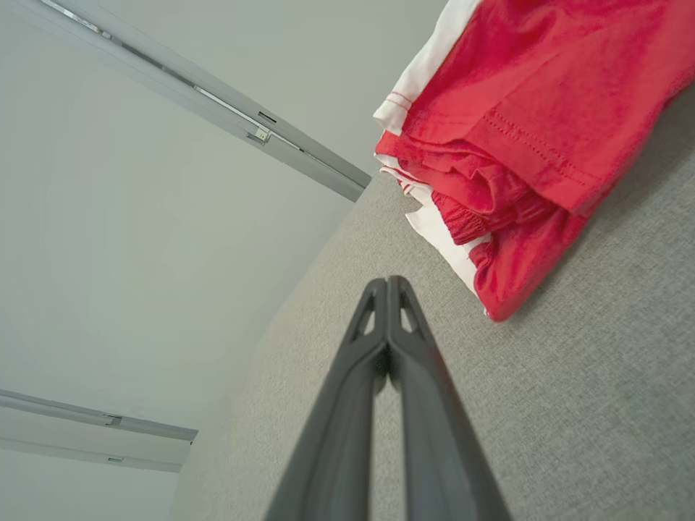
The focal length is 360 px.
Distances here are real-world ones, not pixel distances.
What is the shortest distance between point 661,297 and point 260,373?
1.375ft

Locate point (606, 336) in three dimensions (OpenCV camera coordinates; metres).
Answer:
(0.100, 0.030, 0.130)

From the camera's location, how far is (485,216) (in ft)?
0.498

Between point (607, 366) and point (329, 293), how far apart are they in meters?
0.258

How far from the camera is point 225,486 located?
42.5 cm

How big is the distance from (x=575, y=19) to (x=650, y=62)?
0.171 ft

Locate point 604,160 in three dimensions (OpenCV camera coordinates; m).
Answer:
(0.093, -0.036, 0.121)

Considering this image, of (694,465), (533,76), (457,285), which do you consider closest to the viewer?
(694,465)

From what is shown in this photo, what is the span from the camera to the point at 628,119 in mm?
116

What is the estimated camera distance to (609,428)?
121 millimetres

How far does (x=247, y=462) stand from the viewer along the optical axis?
38.8 cm

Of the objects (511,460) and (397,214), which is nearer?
(511,460)

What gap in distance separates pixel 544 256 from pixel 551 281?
1.6 centimetres

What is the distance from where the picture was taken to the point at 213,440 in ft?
1.761

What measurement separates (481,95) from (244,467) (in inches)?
16.40

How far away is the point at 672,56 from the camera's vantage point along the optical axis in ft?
0.362

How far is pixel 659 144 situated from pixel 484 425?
0.142m

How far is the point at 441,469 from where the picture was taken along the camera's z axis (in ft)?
0.178

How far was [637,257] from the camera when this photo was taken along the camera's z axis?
5.03 inches

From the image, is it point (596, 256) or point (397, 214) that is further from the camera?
point (397, 214)

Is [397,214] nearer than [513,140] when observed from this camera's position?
No

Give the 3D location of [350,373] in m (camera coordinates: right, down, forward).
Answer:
(0.001, 0.022, 0.070)

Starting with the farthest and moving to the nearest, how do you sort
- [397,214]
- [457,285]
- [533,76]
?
[397,214]
[457,285]
[533,76]
